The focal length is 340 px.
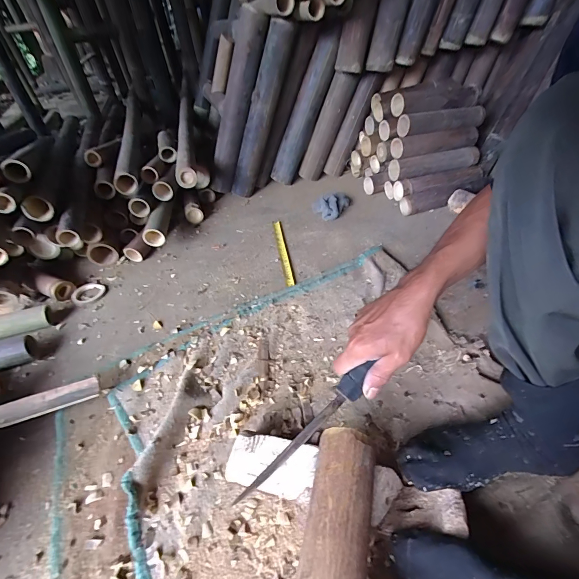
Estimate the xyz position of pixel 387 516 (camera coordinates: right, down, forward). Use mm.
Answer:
(124, 288, 431)

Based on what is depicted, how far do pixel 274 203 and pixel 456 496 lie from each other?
899mm

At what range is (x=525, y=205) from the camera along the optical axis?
27.7 cm

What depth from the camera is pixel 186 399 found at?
57.0 cm

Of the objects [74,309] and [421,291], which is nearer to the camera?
[421,291]

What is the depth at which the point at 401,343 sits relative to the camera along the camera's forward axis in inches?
15.08

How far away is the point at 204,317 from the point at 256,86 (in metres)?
0.671

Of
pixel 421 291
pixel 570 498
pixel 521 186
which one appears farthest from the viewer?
pixel 570 498

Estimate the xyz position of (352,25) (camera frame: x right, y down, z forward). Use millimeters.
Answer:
(156, -651, 838)

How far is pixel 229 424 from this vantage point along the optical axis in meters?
0.558

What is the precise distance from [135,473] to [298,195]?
2.949ft

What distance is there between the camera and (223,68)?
3.950ft

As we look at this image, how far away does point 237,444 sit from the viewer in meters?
0.480

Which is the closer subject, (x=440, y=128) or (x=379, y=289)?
(x=379, y=289)

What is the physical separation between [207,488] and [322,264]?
54.1cm

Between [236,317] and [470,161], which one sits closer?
[236,317]

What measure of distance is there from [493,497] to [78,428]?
2.114 ft

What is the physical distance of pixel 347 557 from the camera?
340mm

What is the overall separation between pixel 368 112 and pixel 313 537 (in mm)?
1103

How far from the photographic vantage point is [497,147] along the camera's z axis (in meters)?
1.006

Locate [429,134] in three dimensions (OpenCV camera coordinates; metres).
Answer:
(0.393, -0.435, 0.955)

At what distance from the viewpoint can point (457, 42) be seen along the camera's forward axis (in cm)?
96.1

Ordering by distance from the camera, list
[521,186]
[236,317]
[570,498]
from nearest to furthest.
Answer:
[521,186] → [570,498] → [236,317]
